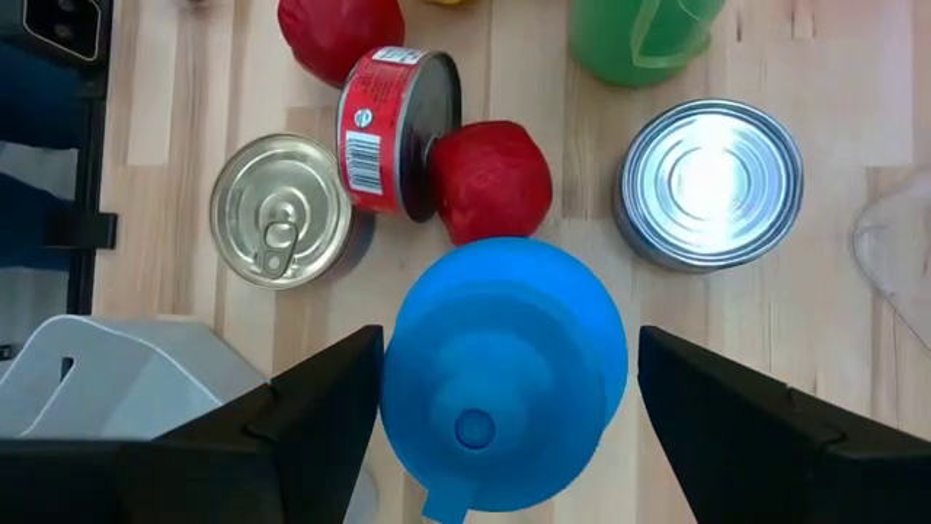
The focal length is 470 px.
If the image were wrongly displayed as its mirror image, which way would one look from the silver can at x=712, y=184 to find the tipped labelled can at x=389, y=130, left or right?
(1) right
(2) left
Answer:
(1) right
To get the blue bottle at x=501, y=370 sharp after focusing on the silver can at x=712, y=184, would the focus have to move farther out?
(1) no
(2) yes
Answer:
(1) no
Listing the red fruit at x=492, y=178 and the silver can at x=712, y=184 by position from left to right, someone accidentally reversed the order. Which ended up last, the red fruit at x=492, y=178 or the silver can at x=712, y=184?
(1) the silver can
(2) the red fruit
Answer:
(2) the red fruit
